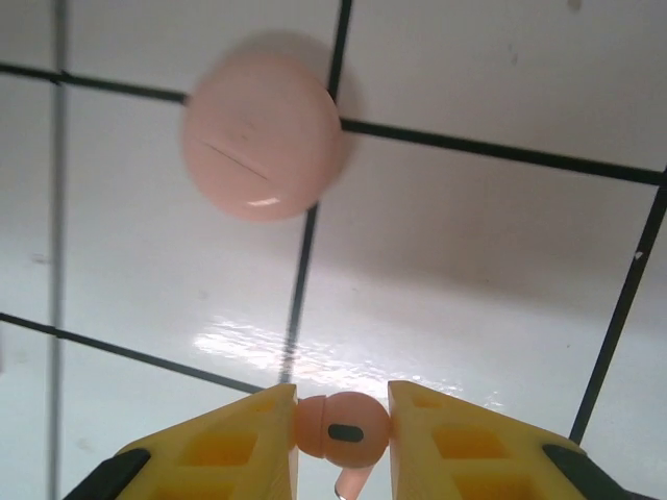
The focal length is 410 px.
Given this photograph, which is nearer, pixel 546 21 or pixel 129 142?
pixel 546 21

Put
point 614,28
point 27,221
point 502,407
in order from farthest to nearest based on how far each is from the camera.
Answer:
point 27,221, point 502,407, point 614,28

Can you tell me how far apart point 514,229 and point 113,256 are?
0.470 feet

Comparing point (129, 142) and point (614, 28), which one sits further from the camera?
point (129, 142)

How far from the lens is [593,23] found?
11.1 centimetres

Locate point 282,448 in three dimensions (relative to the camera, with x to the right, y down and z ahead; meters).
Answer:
(-0.008, 0.032, 0.067)

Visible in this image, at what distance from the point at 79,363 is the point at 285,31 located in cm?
15.2

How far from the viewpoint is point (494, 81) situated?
11.8cm

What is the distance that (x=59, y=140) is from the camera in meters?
0.151

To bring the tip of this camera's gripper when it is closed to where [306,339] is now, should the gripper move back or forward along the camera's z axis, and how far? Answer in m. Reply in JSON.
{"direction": "forward", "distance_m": 0.054}

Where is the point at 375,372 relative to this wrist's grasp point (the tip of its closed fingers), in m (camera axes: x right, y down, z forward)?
(0.013, 0.007, 0.051)

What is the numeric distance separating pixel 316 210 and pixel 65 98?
10.1 centimetres

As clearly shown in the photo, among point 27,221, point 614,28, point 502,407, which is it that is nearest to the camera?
point 614,28

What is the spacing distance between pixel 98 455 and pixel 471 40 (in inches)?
8.49

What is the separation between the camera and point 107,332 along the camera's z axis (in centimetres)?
16.4

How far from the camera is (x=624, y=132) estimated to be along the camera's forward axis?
0.375 feet

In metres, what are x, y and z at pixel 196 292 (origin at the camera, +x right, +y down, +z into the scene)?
(-0.051, 0.014, 0.152)

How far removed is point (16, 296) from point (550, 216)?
0.205 metres

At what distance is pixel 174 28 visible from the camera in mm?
134

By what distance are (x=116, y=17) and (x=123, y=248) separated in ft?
0.262

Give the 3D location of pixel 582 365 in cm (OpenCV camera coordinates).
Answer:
(7.9, 3.5, 12.9)

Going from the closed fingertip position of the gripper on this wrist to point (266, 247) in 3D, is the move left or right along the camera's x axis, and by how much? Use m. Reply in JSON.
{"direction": "left", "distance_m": 0.025}

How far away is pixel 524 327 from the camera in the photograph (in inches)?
5.13

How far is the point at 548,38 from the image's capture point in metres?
0.113

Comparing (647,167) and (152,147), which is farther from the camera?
(152,147)

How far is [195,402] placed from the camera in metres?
0.162

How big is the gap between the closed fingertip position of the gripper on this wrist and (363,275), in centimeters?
5.3
